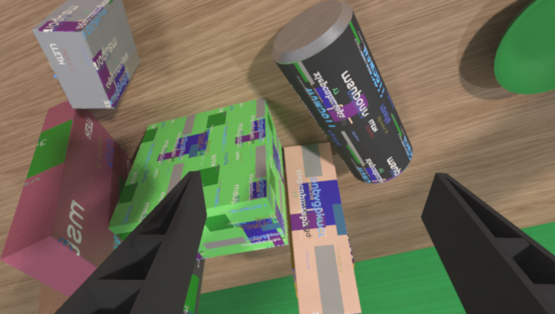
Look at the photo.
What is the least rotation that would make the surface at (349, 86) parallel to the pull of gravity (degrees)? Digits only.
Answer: 74
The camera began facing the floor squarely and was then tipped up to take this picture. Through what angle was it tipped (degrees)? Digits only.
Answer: 45
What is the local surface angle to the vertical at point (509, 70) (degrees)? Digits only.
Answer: 44
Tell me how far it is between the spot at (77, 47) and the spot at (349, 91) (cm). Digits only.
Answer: 14.6
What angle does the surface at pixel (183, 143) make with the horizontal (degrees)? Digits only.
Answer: 90
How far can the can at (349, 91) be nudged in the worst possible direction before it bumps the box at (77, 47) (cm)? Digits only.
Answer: 9.2
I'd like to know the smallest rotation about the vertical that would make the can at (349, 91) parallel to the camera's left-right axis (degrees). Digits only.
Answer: 58
